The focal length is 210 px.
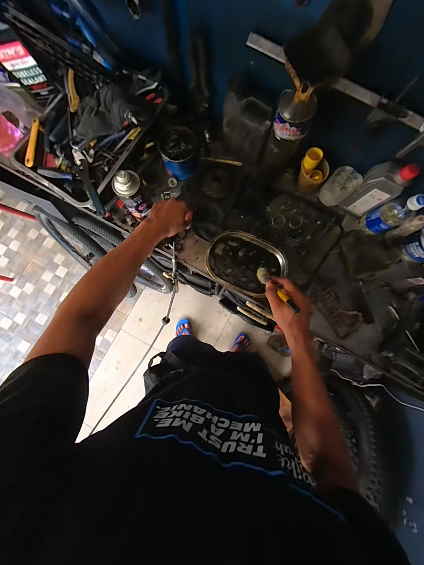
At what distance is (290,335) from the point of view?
1.452 ft

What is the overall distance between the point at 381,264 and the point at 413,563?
0.927m

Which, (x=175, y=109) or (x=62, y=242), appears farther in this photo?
(x=62, y=242)

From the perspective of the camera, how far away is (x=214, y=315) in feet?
4.757

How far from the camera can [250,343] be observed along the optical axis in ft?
4.544

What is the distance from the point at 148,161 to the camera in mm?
624

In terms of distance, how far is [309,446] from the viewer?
383 mm

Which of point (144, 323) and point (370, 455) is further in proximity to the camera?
point (144, 323)

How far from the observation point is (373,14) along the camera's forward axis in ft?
1.046

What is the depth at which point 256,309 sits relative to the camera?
69.3 cm

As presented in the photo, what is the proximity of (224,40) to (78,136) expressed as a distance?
1.260 ft

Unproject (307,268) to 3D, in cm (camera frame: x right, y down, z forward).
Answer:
(27.1, -4.0, 60.7)

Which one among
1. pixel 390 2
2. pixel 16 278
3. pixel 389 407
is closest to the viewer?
pixel 390 2

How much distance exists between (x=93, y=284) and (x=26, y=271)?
1.564 metres

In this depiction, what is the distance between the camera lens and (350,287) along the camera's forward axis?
1.989 ft

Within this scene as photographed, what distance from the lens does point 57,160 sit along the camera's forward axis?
0.564 m

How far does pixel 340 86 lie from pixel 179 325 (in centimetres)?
128.8

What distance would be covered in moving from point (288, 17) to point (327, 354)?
125.0cm

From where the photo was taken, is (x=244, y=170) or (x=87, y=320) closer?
(x=87, y=320)

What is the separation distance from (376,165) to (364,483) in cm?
102.3

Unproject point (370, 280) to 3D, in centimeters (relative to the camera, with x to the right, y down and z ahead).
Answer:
(44.1, -0.5, 59.6)

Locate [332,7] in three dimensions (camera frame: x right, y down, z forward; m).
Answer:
(0.183, -0.417, 0.324)

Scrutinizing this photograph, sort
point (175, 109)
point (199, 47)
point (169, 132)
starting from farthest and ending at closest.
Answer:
1. point (175, 109)
2. point (169, 132)
3. point (199, 47)
